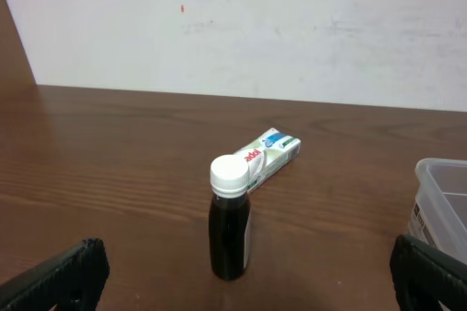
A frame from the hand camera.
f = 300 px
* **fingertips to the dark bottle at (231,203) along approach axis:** 11.9 cm
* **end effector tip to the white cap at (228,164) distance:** 13.9 cm
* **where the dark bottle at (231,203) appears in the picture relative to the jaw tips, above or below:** above
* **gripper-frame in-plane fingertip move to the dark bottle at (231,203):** 0.8 cm left and 7.1 cm down
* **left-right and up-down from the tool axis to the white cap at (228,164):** 1.0 cm left and 4.3 cm down
